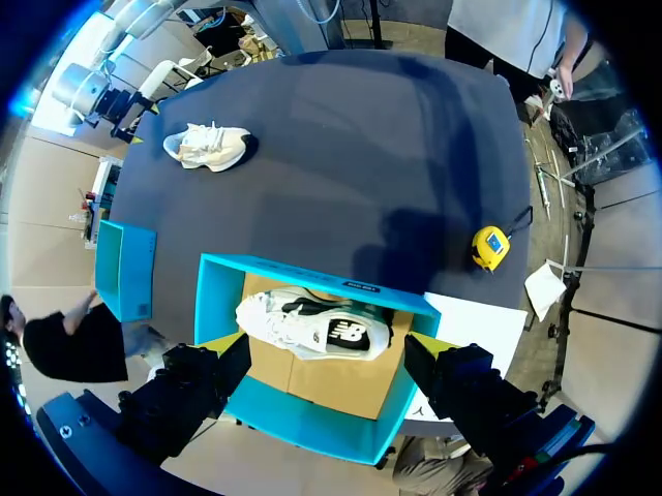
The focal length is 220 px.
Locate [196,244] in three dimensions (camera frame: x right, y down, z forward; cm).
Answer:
(-35.3, -2.3, 50.4)

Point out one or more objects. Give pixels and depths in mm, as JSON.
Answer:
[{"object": "white sheet", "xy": [481, 321], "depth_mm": 336}, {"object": "blue shoebox", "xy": [222, 300], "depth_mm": 389}, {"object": "yellow tape measure", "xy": [492, 246], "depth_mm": 296}]

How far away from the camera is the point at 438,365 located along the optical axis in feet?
0.249

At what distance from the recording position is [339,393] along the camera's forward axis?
0.391 metres

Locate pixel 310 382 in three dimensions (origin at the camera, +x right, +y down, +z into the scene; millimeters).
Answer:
(-39, 277, 406)

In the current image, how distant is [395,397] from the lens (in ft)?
0.990

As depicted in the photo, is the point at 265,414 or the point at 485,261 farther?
the point at 265,414

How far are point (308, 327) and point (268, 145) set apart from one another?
416 mm

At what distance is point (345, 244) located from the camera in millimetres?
410

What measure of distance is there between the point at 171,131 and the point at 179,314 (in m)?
0.688

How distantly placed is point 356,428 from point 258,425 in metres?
0.195

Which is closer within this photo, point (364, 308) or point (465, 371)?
point (465, 371)

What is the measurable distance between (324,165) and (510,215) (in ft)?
1.341

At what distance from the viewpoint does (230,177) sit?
0.487m

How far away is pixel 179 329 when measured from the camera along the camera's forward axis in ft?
1.695

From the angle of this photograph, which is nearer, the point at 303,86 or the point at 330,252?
the point at 330,252

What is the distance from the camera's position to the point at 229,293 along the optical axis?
40.7 cm

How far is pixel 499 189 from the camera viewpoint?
338 millimetres
